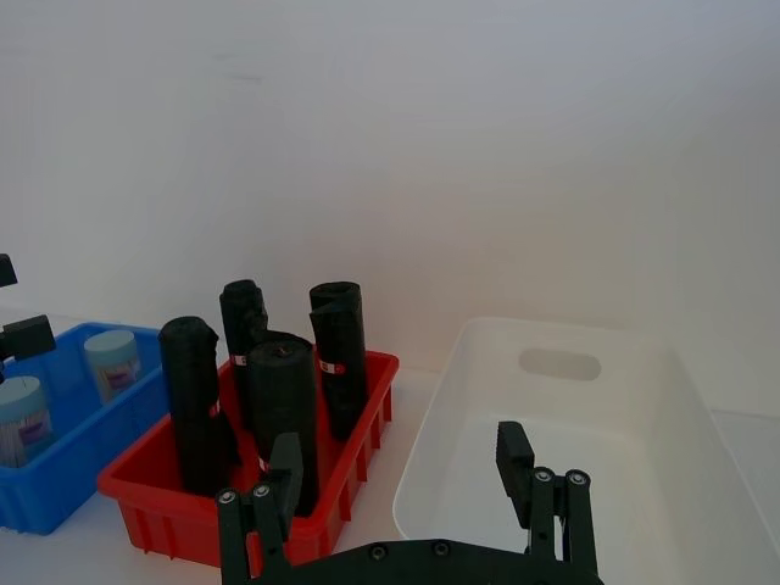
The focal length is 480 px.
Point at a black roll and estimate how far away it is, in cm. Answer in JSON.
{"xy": [207, 447], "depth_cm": 39.7}
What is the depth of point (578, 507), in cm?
13.1
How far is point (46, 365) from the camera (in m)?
0.541
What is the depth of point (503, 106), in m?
0.483
